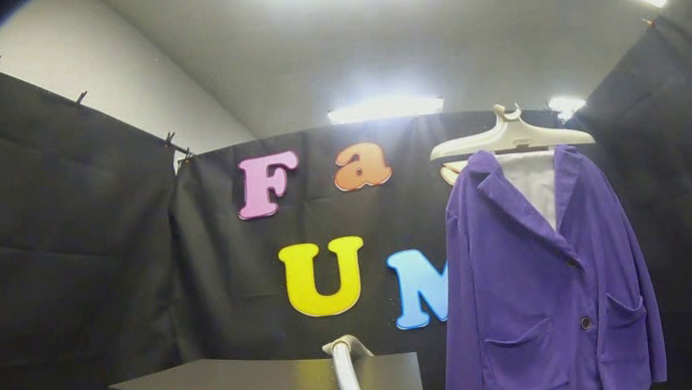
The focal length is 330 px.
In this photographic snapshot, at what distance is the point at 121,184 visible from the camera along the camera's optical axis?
1057mm

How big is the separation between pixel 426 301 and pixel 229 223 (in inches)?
31.84

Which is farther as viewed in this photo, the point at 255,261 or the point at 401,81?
the point at 401,81

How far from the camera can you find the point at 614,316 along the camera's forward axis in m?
0.377

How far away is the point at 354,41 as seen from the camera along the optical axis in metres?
2.180

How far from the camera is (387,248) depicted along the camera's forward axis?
3.721 feet

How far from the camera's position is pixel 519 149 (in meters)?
0.615

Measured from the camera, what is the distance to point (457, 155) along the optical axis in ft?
2.135

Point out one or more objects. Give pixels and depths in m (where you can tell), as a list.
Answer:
- purple jacket (548, 299): 0.449 m
- grey cabinet (223, 380): 0.427 m
- pale hanger (513, 136)

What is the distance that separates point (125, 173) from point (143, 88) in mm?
844

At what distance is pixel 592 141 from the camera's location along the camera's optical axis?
576mm

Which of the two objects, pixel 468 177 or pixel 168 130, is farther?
pixel 168 130

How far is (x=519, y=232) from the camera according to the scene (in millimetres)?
513

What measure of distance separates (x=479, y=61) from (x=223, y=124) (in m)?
2.179

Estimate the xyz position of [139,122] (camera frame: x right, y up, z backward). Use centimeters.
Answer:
(-111.2, 53.0, -151.0)

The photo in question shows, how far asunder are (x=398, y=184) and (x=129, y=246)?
3.409 ft

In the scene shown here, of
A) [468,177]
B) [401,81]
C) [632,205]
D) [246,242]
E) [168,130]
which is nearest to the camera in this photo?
[468,177]

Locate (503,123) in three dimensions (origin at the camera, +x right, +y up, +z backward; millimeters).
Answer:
(333, 198, -652)
